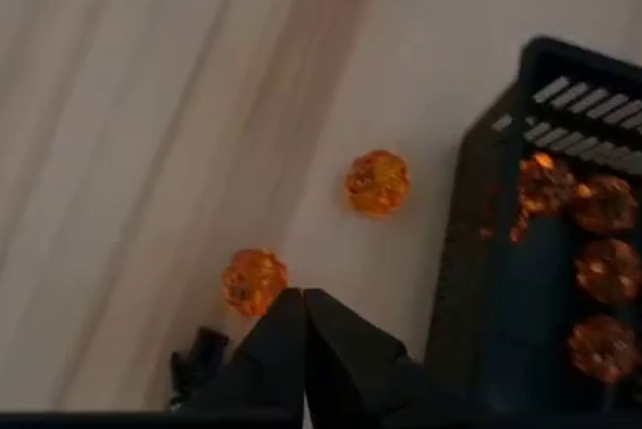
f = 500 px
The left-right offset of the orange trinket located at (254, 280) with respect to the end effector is 1.5 centimeters left.
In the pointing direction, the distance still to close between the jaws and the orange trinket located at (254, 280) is 5.1 centimeters.
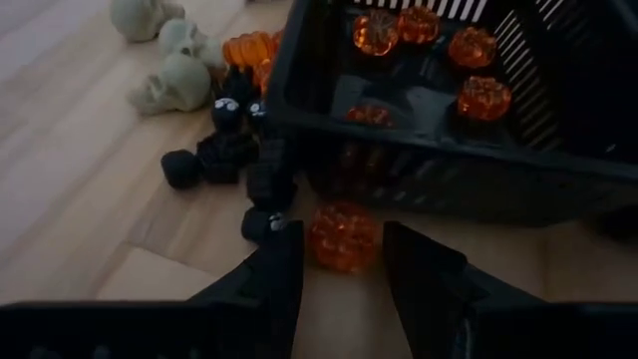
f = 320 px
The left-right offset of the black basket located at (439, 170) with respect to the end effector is 2.2 centimeters right.
